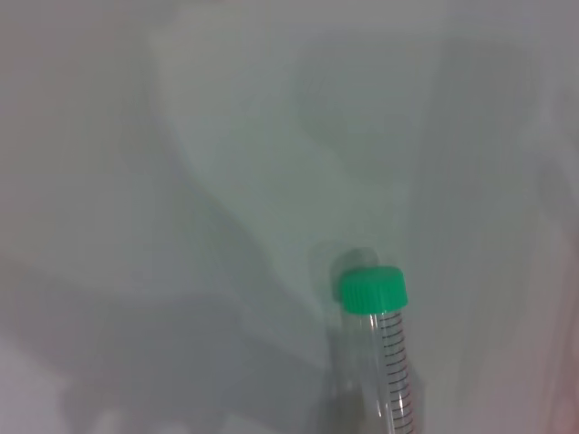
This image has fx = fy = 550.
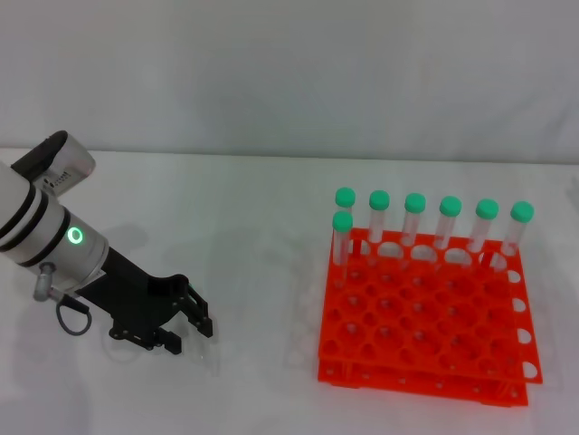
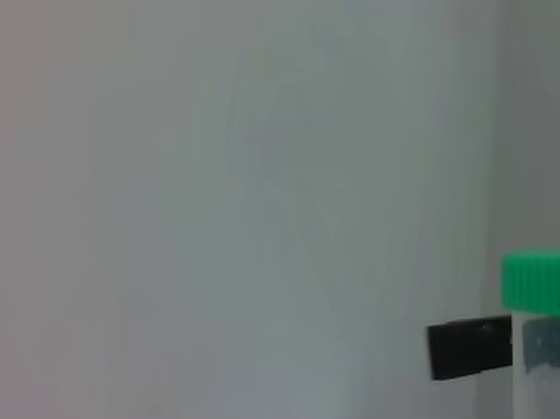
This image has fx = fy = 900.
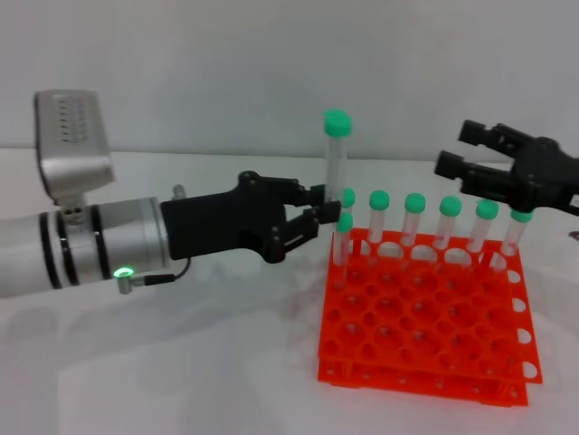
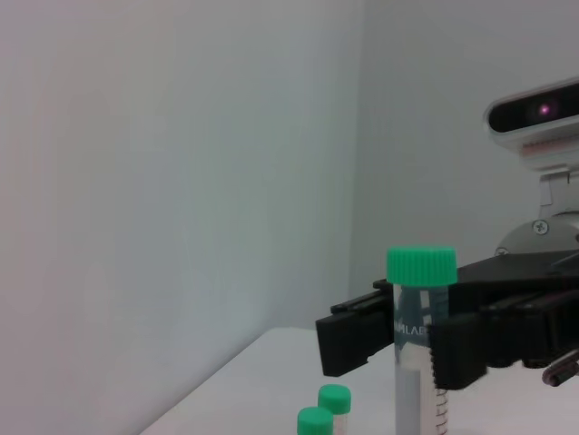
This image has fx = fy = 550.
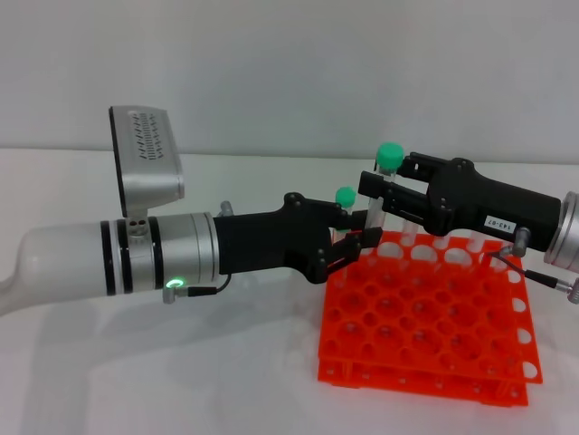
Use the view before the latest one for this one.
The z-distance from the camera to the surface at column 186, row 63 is 565 mm.
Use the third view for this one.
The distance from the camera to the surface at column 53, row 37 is 485 mm.
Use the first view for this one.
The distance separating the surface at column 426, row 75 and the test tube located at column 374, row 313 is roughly 91 mm.
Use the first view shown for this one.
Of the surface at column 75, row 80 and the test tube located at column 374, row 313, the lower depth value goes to the surface at column 75, row 80.
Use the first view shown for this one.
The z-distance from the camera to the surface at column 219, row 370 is 170 mm.
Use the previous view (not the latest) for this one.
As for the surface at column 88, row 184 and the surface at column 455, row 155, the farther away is the surface at column 455, row 155.
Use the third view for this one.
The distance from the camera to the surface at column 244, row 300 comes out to 654 mm.
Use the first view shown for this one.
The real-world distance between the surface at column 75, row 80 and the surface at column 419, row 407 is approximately 167 mm.
